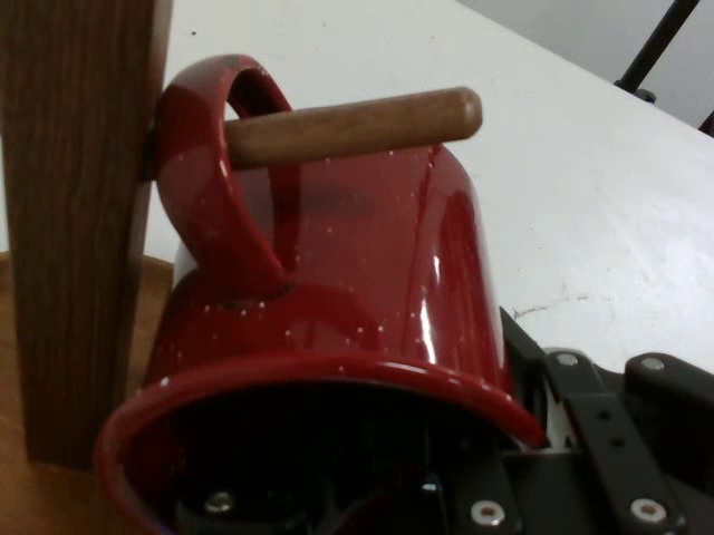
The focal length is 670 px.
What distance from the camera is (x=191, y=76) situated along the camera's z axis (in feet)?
0.44

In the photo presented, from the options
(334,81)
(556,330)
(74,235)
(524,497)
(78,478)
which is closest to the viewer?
(524,497)

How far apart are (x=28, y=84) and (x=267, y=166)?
0.133ft

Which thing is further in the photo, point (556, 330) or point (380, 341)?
point (556, 330)

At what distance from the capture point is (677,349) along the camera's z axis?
34.8 centimetres

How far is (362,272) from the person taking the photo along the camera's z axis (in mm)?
128

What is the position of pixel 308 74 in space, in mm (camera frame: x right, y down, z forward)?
(-29, -114, 399)

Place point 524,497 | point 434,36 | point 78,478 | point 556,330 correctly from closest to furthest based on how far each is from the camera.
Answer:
point 524,497 → point 78,478 → point 556,330 → point 434,36

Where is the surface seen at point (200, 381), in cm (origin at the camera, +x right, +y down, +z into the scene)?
(-2.6, 1.9, 11.2)

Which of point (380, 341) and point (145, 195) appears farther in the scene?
point (145, 195)

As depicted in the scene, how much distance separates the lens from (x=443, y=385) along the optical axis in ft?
0.37

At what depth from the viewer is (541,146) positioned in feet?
1.40

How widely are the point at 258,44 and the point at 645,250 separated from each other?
0.26 m

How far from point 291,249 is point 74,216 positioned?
0.04 meters

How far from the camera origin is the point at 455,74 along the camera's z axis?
45.0cm

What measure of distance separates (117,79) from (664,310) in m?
0.33

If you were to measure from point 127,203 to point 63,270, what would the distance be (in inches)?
0.89

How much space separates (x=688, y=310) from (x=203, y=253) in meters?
0.33

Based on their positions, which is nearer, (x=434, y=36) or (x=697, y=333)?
(x=697, y=333)

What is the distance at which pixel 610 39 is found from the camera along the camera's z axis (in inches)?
34.72

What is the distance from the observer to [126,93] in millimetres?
111

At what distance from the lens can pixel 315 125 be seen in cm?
11.8

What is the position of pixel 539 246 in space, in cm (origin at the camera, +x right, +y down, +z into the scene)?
(9.8, -1.1, 36.6)
